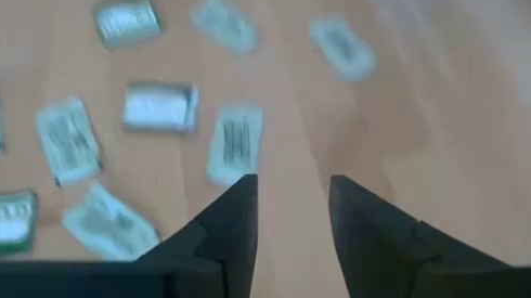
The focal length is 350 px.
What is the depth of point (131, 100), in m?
0.263
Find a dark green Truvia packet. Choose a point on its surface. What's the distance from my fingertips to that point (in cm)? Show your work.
Where the fingertips would meet: pixel (291, 196), depth ≈ 10.9 cm
Dark green Truvia packet: pixel (126, 17), depth ≈ 29.6 cm
Forward = object depth − fingertip depth = 29.6 − 10.9 = 18.7 cm
Right of the fingertips ≈ -12.0 cm
Down from the fingertips ≈ -11.8 cm
Total distance = √(forward² + right² + down²) = √(18.7² + (-12.0)² + (-11.8)²) = 25.2 cm
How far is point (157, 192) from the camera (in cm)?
23.6
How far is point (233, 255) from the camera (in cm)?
6.3
